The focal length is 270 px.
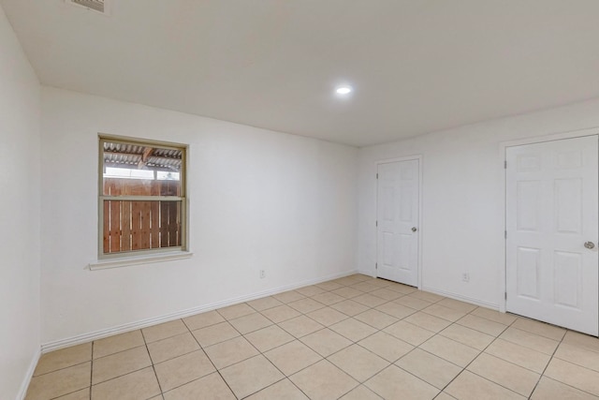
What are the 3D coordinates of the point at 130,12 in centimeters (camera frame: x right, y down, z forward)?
(-95, -106, 154)

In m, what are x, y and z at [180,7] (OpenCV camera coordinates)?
(-0.65, -1.05, 1.49)

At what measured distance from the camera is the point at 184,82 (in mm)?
2424

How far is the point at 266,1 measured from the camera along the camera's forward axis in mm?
1437

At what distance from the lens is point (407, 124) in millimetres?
3611

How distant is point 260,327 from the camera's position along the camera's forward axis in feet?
9.76

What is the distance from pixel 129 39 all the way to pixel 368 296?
389 centimetres

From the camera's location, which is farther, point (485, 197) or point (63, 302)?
point (485, 197)

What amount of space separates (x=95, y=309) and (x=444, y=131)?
4750 millimetres

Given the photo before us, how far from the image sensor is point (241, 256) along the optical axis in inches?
146

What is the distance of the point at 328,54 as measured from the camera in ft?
6.39

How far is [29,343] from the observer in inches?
82.0

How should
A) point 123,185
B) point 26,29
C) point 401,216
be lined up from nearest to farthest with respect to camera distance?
point 26,29 → point 123,185 → point 401,216

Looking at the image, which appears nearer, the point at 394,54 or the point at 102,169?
the point at 394,54

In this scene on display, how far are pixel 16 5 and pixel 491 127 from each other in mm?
4450

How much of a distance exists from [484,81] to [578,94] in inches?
45.8

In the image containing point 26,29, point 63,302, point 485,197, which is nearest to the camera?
point 26,29

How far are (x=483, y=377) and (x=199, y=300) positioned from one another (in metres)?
2.93

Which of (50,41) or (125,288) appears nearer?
(50,41)

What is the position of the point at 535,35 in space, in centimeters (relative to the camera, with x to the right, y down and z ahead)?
(148, -103, 171)

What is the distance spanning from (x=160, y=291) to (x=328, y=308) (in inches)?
79.6

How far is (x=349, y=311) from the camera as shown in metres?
3.42

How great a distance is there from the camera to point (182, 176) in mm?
3346
